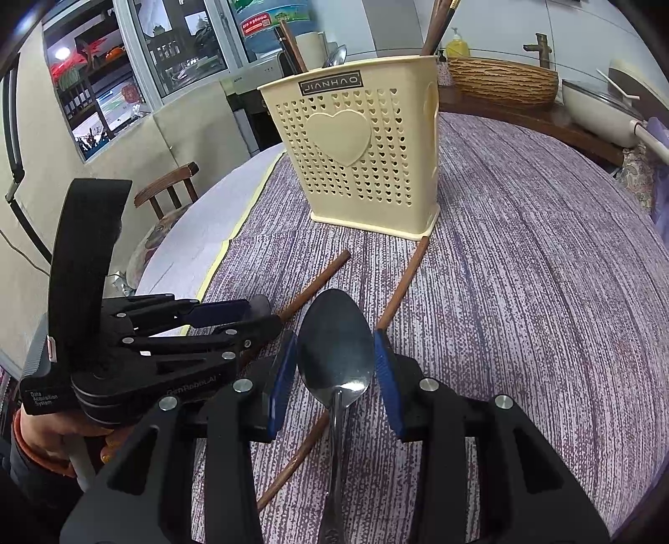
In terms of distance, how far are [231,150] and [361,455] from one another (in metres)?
1.09

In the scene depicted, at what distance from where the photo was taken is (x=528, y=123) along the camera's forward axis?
0.43 m

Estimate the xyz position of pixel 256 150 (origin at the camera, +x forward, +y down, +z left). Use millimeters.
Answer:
(992, -523, 337)

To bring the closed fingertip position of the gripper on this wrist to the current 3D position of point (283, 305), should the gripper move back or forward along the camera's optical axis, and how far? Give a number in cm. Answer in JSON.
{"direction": "forward", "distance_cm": 7.9}

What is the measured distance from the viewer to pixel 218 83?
0.74m

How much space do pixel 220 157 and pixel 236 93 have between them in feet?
0.90

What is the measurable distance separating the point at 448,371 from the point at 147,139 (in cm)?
103.6

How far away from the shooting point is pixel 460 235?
214mm

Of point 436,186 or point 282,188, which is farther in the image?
point 282,188

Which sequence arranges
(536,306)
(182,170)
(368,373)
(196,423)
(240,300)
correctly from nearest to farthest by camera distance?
(196,423) → (368,373) → (536,306) → (240,300) → (182,170)

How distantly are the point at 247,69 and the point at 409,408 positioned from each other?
100.2 cm

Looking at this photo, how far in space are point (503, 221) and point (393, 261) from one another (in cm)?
12.4

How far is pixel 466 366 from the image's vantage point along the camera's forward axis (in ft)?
0.45

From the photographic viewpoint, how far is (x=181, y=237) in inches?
13.61

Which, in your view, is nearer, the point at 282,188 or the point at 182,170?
the point at 282,188

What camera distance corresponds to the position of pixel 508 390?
0.12 m

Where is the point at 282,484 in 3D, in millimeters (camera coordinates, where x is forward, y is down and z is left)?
(110, 126, 30)

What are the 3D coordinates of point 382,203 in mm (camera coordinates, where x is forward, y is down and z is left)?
(215, -59, -42)

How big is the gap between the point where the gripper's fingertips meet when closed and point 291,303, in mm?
83

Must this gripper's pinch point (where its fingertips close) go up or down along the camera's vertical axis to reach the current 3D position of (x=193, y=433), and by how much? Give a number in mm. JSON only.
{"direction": "down", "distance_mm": 17}

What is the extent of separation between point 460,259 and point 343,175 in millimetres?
123

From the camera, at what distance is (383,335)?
4.42 inches

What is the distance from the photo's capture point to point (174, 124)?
27.41 inches

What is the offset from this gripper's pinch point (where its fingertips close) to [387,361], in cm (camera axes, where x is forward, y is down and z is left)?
(-3.5, -0.1, -2.0)

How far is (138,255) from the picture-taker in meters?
0.60

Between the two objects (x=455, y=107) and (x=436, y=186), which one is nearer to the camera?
(x=436, y=186)

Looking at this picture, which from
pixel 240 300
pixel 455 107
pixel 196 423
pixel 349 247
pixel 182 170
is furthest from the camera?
pixel 182 170
